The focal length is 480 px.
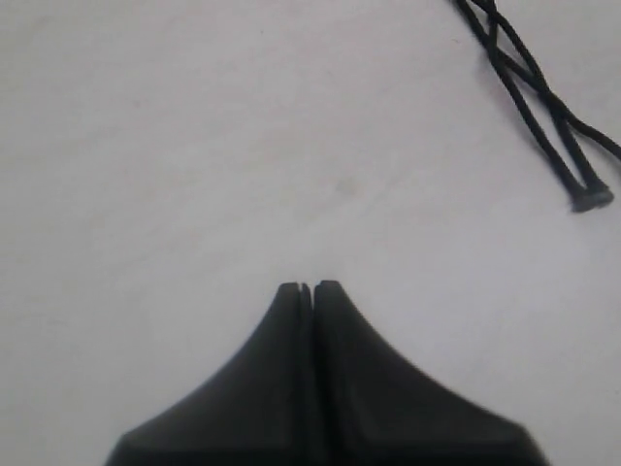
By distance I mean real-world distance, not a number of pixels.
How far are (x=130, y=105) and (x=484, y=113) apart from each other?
0.286 metres

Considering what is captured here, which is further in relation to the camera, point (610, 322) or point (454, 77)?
point (454, 77)

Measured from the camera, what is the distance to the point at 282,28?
436 mm

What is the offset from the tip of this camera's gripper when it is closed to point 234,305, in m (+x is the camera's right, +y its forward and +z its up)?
(-0.050, 0.192, -0.029)

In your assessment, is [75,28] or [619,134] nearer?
[619,134]

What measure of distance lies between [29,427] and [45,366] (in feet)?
0.115

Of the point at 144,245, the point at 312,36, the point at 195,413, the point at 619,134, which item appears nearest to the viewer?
the point at 195,413

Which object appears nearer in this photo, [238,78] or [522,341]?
[522,341]

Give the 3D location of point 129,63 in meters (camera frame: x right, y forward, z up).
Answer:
(-0.157, 0.421, 0.129)

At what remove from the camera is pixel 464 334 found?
30.1 cm

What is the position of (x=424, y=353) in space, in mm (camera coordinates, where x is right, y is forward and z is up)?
(72, 296, -88)

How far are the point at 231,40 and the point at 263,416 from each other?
41.5 cm

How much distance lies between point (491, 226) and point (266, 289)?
0.162 meters

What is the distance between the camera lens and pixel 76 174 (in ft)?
1.204

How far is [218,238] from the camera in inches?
13.12

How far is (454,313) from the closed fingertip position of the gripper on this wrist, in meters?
0.212

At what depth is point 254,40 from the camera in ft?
1.406

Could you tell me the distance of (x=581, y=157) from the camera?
354mm

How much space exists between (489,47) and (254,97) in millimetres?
202

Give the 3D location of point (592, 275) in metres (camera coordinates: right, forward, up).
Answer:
(0.187, 0.318, -0.042)

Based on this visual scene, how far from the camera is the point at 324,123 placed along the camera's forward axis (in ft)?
1.239

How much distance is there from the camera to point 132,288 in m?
0.319

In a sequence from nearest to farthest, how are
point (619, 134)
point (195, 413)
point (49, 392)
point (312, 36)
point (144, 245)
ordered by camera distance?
1. point (195, 413)
2. point (49, 392)
3. point (144, 245)
4. point (619, 134)
5. point (312, 36)

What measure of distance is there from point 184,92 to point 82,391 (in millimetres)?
236

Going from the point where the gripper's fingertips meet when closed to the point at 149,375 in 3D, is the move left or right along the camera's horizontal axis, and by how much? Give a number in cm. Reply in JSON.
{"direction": "left", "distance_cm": 9.8}

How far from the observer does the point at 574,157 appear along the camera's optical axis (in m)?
0.356

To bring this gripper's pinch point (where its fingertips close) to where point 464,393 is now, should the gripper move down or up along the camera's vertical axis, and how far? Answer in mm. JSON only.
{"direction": "down", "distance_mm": 76}
